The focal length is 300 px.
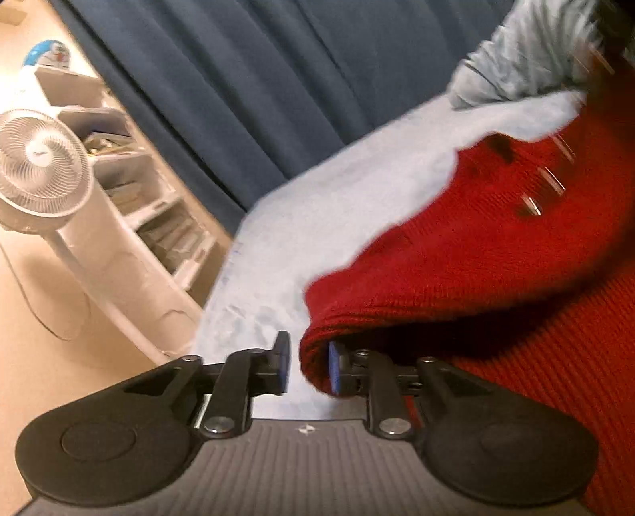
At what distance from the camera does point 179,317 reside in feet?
2.630

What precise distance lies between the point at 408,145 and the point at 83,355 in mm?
1000

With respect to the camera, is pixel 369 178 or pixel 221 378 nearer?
pixel 221 378

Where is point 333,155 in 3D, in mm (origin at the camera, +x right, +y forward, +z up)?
(62, 1116, 402)

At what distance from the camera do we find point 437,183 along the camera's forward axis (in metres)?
0.400

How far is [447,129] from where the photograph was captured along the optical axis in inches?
24.18

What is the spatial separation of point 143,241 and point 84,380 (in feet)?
1.488

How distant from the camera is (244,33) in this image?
2.849 feet

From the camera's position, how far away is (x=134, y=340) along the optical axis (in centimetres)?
61.2

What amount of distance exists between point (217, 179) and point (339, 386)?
3.828 ft

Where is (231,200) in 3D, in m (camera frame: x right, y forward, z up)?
(-0.347, 1.151, 0.232)

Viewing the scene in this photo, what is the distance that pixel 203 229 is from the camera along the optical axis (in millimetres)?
1164

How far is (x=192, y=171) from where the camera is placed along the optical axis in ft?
3.566

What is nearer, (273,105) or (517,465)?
(517,465)

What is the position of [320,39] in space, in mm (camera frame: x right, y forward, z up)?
(17, 951, 872)

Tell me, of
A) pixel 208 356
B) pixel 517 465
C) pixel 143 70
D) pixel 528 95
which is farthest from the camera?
pixel 143 70

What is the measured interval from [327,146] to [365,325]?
1.088 m

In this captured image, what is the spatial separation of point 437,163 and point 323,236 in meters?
0.238

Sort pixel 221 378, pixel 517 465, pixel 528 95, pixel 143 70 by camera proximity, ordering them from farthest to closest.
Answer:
pixel 143 70 → pixel 528 95 → pixel 221 378 → pixel 517 465

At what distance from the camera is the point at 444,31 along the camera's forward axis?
0.889 metres

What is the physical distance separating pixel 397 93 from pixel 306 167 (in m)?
0.482

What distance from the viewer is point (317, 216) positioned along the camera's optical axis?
603mm

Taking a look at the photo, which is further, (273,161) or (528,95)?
(273,161)
